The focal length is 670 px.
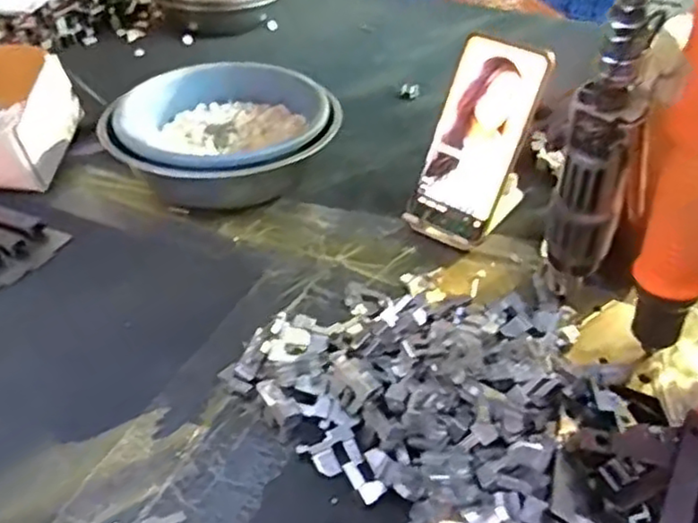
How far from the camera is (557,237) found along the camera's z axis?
0.429m

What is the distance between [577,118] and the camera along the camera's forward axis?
36.0cm

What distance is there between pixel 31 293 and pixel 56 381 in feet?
0.363

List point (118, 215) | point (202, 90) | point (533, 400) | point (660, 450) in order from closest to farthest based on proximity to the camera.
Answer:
point (660, 450), point (533, 400), point (118, 215), point (202, 90)

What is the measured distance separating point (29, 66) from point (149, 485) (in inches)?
19.78

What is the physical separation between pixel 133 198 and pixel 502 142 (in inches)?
14.06

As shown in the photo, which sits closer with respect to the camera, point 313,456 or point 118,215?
point 313,456

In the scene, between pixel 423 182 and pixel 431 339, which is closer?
pixel 431 339

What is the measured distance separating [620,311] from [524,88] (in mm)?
189

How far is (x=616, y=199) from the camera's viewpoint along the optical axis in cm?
40.7

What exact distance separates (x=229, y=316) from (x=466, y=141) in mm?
242

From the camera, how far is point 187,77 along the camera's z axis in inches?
28.10

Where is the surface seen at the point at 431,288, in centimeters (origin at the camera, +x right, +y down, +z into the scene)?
(6.8, 2.3, 55.0)

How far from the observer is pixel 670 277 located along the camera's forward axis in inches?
15.57

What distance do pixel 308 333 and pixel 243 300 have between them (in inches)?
3.32

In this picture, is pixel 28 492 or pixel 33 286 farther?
pixel 33 286

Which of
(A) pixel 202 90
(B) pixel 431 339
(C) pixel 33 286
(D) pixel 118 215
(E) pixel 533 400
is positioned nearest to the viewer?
(E) pixel 533 400

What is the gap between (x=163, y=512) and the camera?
1.271 feet

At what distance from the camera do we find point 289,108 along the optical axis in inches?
28.87

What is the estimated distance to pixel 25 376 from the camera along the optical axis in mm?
466

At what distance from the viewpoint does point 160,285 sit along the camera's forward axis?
554mm

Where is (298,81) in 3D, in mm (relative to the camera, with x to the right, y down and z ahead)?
(-54, -195, 727)

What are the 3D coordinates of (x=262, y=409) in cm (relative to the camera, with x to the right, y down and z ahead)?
(-5.8, 10.0, 45.2)
